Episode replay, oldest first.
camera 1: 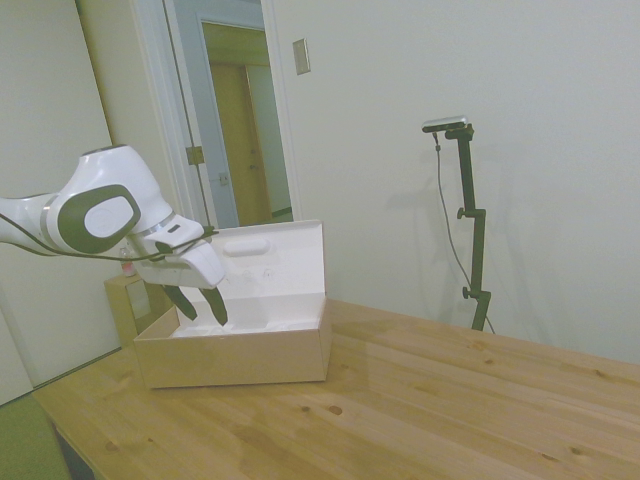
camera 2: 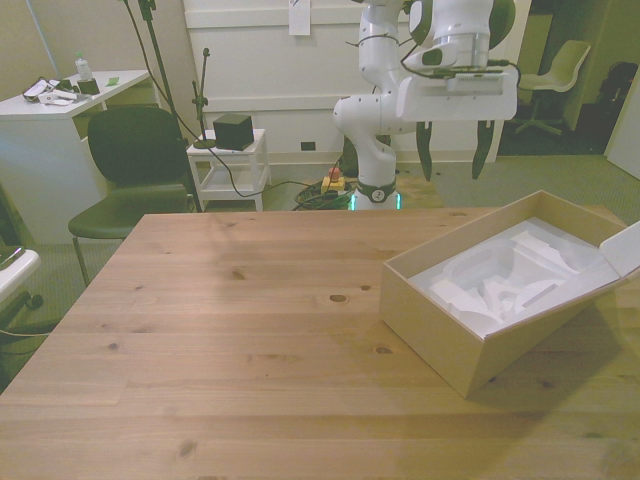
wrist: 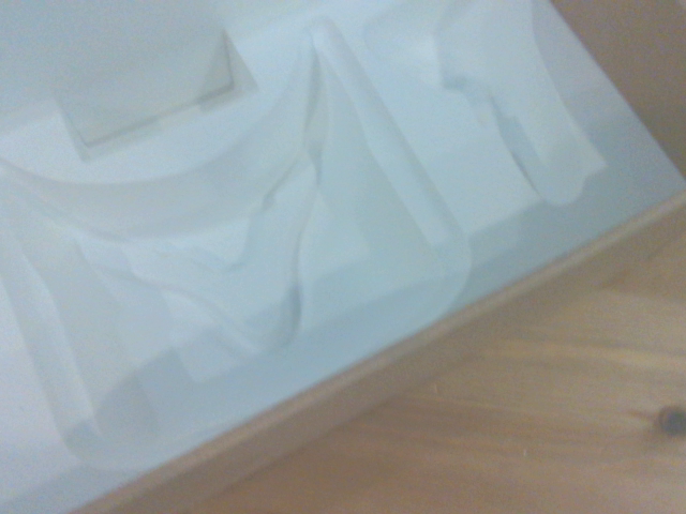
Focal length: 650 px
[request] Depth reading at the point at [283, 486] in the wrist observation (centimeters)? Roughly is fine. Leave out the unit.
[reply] 33
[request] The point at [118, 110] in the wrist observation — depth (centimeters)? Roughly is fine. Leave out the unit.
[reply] 40
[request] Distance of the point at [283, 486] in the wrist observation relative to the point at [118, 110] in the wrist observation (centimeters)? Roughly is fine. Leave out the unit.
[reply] 24
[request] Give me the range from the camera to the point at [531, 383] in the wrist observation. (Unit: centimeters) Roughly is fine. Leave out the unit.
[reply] 36
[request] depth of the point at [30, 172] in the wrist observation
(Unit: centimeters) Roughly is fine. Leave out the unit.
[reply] 38
